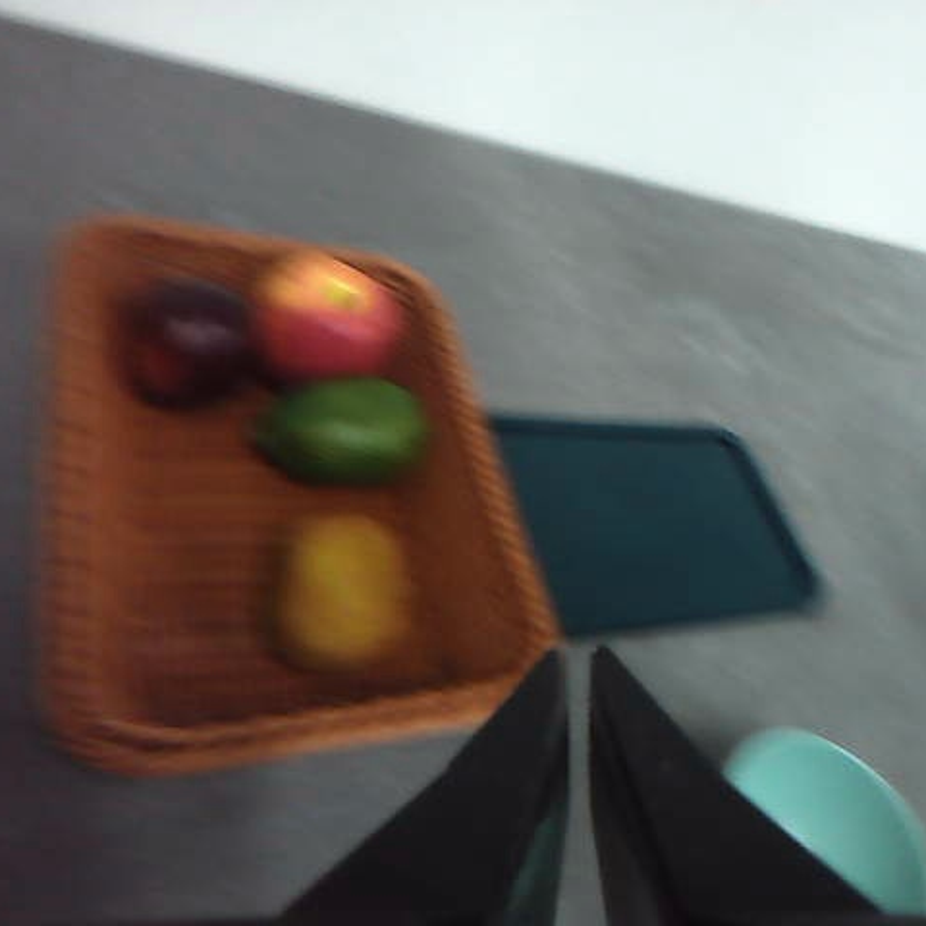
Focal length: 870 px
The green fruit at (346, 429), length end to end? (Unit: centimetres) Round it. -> 8 cm
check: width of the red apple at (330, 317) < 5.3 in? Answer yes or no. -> yes
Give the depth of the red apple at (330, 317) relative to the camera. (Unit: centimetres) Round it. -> 44 cm
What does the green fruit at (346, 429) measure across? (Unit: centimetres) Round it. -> 5 cm
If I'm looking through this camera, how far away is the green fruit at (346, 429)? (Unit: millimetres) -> 428 mm
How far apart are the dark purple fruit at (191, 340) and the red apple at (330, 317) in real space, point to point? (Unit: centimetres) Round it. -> 7 cm
